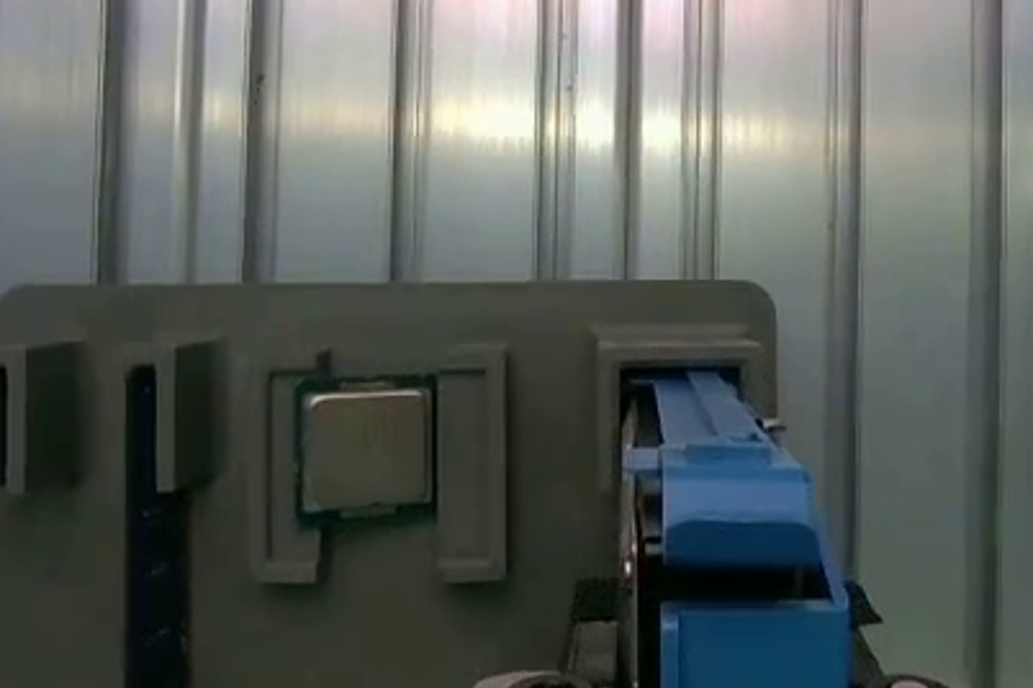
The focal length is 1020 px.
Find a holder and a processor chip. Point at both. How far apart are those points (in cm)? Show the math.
Holder: pixel (522, 335), depth ≈ 26.9 cm
Processor chip: pixel (368, 450), depth ≈ 25.8 cm
Gap across the image ≈ 4.7 cm
Depth gap = 26.9 − 25.8 = 1.1 cm
Total distance = √(gap across the image² + depth gap²) = √(4.7² + 1.1²) = 4.8 cm
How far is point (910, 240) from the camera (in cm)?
28.2
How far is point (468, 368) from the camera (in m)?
0.263
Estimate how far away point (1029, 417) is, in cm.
28.1
